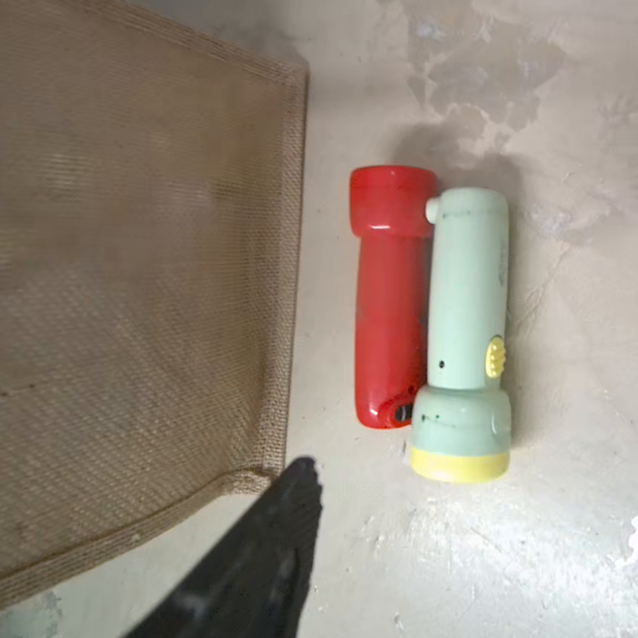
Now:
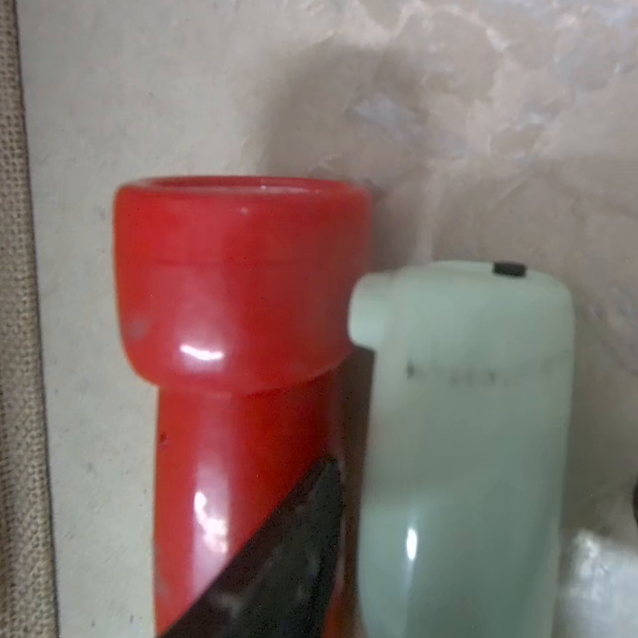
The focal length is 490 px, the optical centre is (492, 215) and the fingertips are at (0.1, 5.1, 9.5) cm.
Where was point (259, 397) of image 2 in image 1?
[397, 238]
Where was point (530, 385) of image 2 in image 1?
[483, 216]
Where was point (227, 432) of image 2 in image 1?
[386, 251]
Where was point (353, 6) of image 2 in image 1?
[429, 108]
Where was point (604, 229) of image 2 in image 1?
[528, 180]
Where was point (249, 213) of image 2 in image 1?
[396, 173]
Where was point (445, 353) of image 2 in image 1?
[456, 208]
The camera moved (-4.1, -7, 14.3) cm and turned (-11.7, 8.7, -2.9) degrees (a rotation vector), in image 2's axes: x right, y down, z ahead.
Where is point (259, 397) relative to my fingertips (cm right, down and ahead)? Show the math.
In image 1: (397, 238)
Lens distortion: small
Without the rotation = (397, 238) rotated by (11.7, -8.7, 2.9) degrees = (316, 129)
Disparity in y = 129 − 397 = -268 px
Pixels from centre = 129 − 215 = -86 px
Depth = (focal length × move down − pixels from centre × move ahead) ÷ disparity = (490 × (-7) − (-86) × 14.3) ÷ (-268) = (-3430 − (-1229.8)) ÷ (-268) = -2200.2 ÷ (-268) = 8.2 cm
Right of the camera = (x − centre x) × depth ÷ focal length = (259 − 492) × 8.2 ÷ 490 = -3.9 cm
Down from the camera = (y − centre y) × depth ÷ focal length = (397 − 215) × 8.2 ÷ 490 = 3.0 cm
From the fingertips = (right, down, depth) − fingertips = (-3.9, 3.0, 8.2) − (0.1, 5.1, 9.5) = (-4.0, -2.1, -1.3) cm
Between the fingers? no
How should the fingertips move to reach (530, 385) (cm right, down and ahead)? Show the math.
In image 1: (483, 216)
Lens distortion: small
Without the rotation = (483, 216) rotated by (11.7, -8.7, 2.9) degrees = (409, 111)
Disparity in y = 111 − 385 = -274 px
Pixels from centre = 111 − 215 = -104 px
Depth = (focal length × move down − pixels from centre × move ahead) ÷ disparity = (490 × (-7) − (-104) × 14.3) ÷ (-274) = (-3430 − (-1487.2)) ÷ (-274) = -1942.8 ÷ (-274) = 7.1 cm
Right of the camera ≈ 0.6 cm
Down from the camera ≈ 2.3 cm
From the fingertips = (right, down, depth) − fingertips = (0.6, 2.3, 7.1) − (0.1, 5.1, 9.5) = (0.5, -2.8, -2.4) cm
Between the fingers? no
